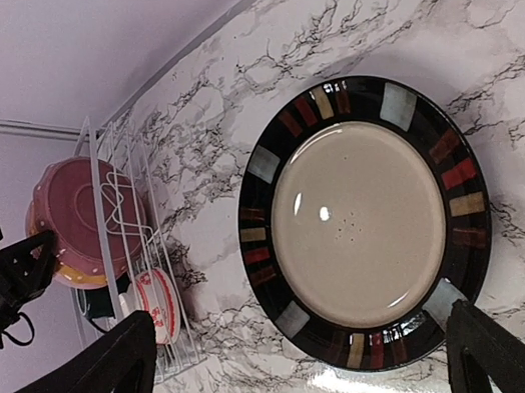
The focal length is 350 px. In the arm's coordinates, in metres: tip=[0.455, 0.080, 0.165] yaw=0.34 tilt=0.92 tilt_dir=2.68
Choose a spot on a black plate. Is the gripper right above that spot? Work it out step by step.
Black plate: pixel (395, 345)
Going straight down, the gripper lands at: (448, 264)
Offset right in the picture ≈ -0.035 m
Offset up in the picture ≈ -0.060 m
Picture right, in the arm's axes = (cos(yaw), sin(yaw)) = (cos(0.34), sin(0.34)) = (0.943, 0.333)
Picture up, in the arm's axes = (-sin(yaw), cos(yaw)) = (-0.333, 0.943)
Move = offset right × picture right + offset up × picture up = -0.035 × (0.943, 0.333) + (-0.060) × (-0.333, 0.943) = (-0.013, -0.068) m
Goal = tip + move = (0.455, 0.080) + (-0.013, -0.068) = (0.442, 0.012) m
Length of the move = √((-0.013)² + (-0.068)²) = 0.069 m
Lined up (within 0.02 m)? 0.069 ≥ 0.02, so no
